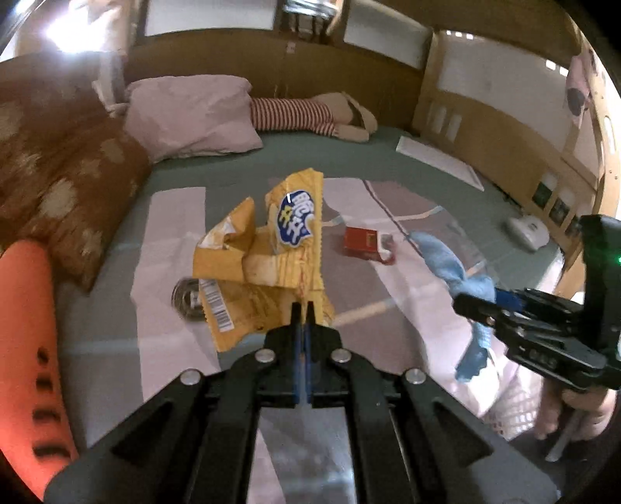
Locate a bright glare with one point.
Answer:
[70,35]

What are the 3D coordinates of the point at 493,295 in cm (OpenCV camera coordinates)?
(16.1, 3.7, 14.9)

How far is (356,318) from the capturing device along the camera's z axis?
1.076 feet

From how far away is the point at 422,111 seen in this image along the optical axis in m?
1.392

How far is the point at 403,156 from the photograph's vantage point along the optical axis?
3.100ft

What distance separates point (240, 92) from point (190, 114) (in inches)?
9.60

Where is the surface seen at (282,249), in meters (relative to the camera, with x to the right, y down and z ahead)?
(-0.011, -0.001, 0.140)

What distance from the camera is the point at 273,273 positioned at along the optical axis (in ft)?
0.436

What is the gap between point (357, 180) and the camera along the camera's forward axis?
647mm

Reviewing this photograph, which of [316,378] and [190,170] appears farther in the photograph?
[190,170]

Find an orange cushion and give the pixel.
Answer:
[23,330]

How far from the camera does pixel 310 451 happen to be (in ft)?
0.614

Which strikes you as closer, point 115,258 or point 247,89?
point 115,258

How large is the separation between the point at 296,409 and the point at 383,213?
0.465 metres

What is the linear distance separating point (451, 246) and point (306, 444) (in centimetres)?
51.1

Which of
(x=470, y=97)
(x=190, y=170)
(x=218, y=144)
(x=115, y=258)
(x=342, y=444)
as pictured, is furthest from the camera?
(x=470, y=97)

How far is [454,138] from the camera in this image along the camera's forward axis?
1.224 metres

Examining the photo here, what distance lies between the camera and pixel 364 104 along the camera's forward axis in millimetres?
1308

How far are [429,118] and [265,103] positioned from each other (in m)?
1.245
